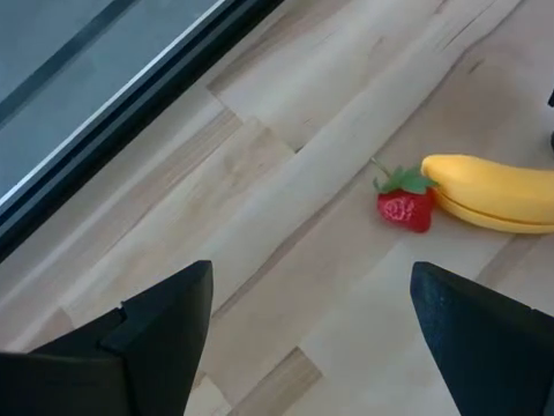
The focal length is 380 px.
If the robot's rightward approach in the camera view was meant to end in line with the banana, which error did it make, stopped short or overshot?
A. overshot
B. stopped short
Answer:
B. stopped short
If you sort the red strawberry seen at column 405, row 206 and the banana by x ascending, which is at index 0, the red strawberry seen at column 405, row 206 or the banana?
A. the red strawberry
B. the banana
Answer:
A. the red strawberry
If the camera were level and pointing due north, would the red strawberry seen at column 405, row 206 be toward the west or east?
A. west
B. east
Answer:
B. east
